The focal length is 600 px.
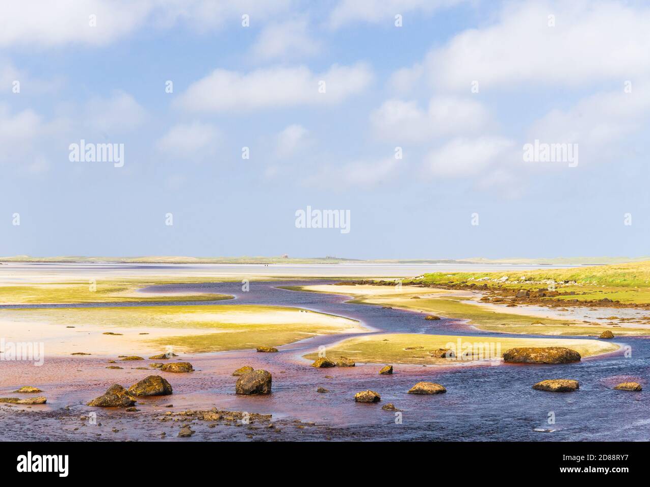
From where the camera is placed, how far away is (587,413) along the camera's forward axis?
18.9m

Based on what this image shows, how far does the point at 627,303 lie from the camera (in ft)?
202

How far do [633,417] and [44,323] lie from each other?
38.1 m

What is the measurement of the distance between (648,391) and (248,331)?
2553 cm

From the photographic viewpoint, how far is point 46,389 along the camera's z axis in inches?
858

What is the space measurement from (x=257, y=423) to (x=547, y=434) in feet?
26.9

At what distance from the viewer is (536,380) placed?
24.3 metres

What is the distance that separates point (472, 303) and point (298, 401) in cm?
5025

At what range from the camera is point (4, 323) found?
41944 mm

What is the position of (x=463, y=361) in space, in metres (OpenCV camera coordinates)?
(6.68, 5.71, 28.85)

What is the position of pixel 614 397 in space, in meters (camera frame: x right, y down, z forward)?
(10.23, 5.44, 21.15)

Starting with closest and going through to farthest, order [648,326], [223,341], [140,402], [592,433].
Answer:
[592,433] < [140,402] < [223,341] < [648,326]

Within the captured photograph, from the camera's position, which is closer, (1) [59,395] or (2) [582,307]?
(1) [59,395]

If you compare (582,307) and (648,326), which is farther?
(582,307)

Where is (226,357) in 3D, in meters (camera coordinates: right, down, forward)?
(-5.02, 5.79, 30.28)

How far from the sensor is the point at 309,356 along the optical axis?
30668mm

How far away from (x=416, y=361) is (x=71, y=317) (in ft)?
98.5

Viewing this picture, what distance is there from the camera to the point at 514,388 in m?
22.8

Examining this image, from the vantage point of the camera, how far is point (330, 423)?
17688 millimetres

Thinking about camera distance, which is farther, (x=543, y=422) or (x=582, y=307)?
(x=582, y=307)

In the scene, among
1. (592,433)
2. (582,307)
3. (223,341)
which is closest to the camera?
(592,433)

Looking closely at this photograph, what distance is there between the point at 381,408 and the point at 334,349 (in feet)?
44.2
